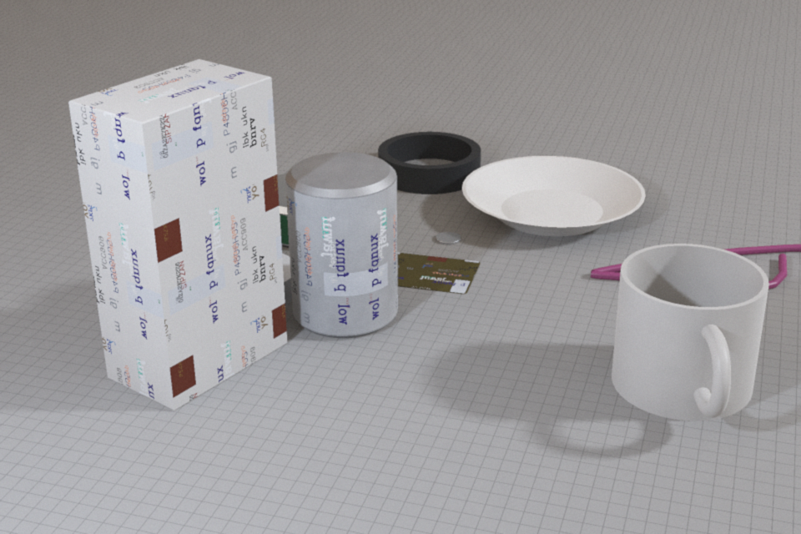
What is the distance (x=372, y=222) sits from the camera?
762mm

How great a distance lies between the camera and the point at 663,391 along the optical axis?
70.3 centimetres

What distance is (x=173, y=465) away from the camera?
2.202ft

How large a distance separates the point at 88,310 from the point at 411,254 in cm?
24.7

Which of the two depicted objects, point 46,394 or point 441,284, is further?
point 441,284

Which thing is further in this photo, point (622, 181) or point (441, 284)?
point (622, 181)

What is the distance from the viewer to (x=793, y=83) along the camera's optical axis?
4.225 feet

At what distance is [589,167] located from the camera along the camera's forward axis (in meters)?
1.021

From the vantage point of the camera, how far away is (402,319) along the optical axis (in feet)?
2.692

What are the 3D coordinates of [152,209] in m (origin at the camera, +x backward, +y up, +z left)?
(-0.660, 0.032, 0.140)

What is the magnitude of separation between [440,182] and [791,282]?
0.306 meters

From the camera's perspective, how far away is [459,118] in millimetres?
1194

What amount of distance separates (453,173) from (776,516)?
470 millimetres

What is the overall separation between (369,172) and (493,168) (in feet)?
0.870

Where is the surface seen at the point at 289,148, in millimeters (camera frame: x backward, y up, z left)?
(-1122, 114, 107)

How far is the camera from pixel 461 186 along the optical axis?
102.5cm

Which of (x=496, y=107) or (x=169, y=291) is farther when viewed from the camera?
(x=496, y=107)

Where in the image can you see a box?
[183,226]
